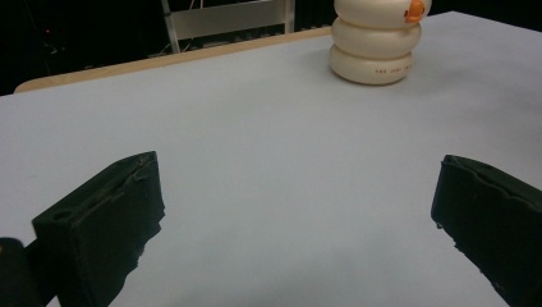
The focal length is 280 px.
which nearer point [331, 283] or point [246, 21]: Point [331, 283]
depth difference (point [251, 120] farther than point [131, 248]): 21 centimeters
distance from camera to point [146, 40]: 155 centimeters
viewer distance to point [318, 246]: 17 centimeters
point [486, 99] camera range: 31 centimeters
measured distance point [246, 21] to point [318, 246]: 180 centimeters
